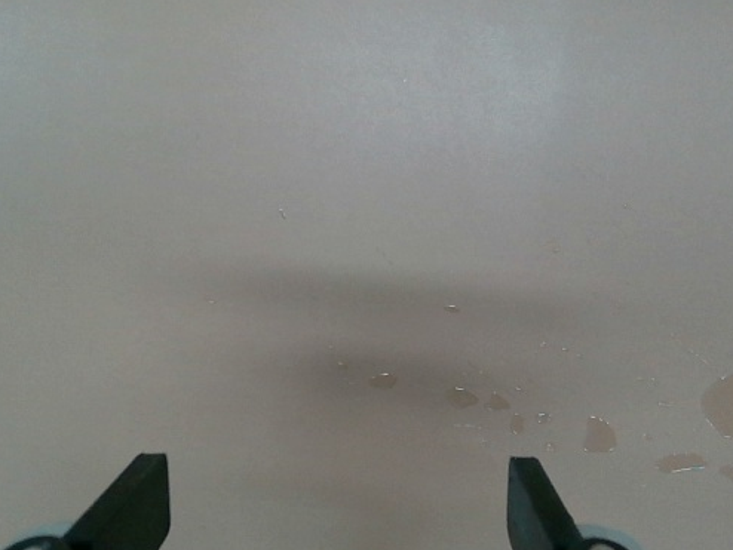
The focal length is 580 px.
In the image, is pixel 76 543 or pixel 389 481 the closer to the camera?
pixel 76 543

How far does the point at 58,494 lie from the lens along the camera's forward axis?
614mm

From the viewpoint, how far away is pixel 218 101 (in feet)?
1.698

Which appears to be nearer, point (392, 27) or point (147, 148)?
point (392, 27)

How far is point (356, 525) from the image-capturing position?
0.584 metres

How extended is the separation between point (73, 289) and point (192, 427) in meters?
0.180

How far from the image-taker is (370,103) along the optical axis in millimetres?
503

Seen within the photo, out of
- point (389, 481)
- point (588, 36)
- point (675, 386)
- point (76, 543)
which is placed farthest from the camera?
point (389, 481)

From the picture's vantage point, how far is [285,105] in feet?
1.679

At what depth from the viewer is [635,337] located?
1.698 feet

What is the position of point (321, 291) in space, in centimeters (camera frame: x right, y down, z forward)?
(-4.2, 1.5, 54.1)

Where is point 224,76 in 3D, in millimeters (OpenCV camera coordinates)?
(-128, -179, 513)

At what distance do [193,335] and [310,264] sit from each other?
0.451 ft

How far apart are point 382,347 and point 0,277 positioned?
0.385 m

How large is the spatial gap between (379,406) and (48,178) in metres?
0.385

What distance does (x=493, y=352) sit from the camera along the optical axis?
0.534 meters

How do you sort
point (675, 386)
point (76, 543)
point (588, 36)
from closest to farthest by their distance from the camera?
1. point (76, 543)
2. point (588, 36)
3. point (675, 386)

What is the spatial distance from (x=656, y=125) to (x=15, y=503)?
0.736 metres

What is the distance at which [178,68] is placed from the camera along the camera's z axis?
1.692 feet

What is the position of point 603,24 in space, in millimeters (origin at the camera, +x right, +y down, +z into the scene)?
(199, -211, 470)

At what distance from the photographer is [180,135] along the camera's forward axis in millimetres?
527

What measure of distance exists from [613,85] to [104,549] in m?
0.496
